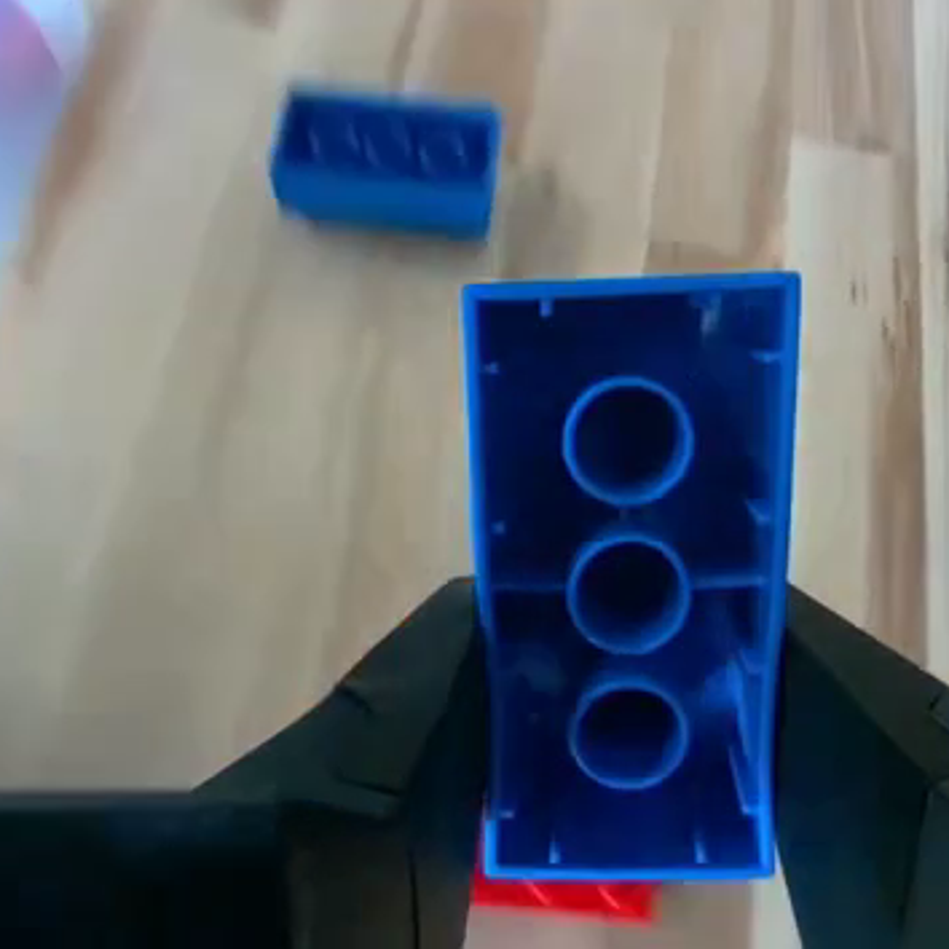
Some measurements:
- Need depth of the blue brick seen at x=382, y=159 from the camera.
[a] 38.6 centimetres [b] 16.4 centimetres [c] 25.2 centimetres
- c
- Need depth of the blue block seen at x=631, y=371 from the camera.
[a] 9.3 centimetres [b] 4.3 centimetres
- a
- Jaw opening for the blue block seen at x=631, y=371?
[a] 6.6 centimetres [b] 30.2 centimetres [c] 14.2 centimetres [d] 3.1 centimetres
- d
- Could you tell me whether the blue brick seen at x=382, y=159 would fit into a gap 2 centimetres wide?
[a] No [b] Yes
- a
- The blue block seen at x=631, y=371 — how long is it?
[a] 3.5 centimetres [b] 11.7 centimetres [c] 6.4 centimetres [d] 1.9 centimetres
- c
